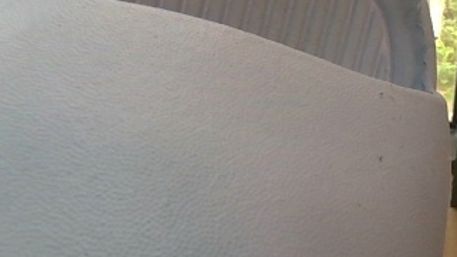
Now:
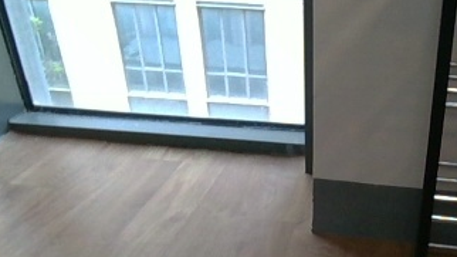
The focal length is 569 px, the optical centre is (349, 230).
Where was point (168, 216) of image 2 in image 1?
hidden
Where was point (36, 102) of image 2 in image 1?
out of view
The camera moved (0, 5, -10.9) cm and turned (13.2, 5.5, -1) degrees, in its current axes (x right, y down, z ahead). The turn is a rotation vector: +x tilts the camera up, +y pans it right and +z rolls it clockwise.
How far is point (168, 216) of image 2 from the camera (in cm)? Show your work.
In image 1: hidden, so can't triangulate
Depth ≈ 110.6 cm
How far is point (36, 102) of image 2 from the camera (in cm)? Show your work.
In image 1: out of view, so can't triangulate
Depth ≈ 147.9 cm
